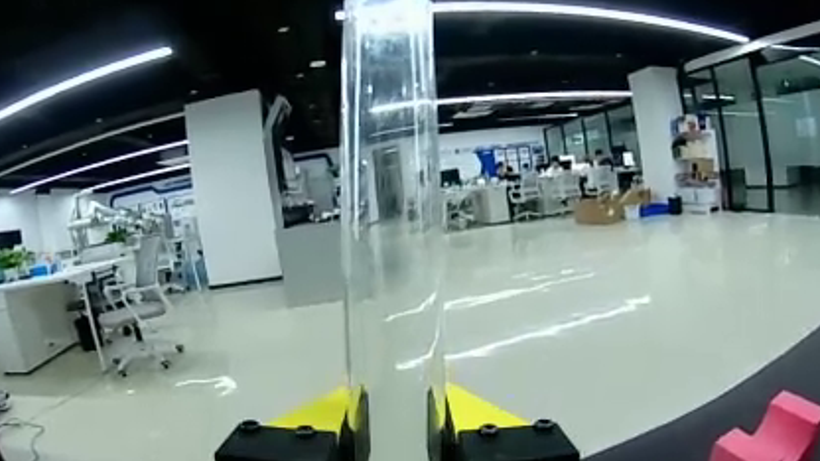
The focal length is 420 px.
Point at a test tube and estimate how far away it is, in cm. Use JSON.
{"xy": [393, 203], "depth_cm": 9.0}
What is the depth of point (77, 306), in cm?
283.4
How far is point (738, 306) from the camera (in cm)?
209.8
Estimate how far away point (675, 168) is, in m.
5.294
